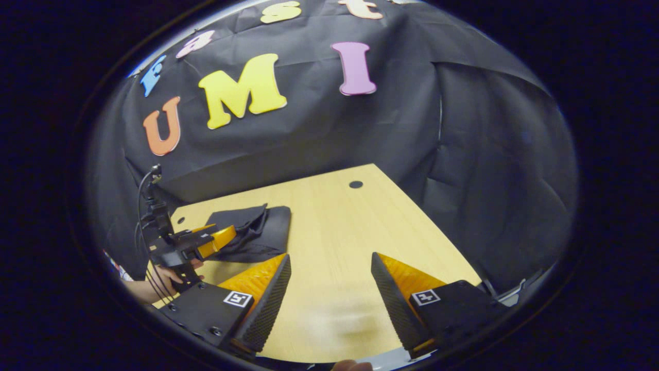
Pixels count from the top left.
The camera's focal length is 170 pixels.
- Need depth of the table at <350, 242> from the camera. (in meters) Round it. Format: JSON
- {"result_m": 0.39}
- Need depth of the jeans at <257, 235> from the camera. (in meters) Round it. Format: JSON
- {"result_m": 0.40}
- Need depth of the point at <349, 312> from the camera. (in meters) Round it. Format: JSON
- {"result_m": 0.23}
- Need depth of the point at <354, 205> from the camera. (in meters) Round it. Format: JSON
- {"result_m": 0.51}
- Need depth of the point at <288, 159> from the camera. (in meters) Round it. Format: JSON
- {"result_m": 0.67}
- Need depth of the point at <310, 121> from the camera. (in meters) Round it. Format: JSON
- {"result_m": 0.58}
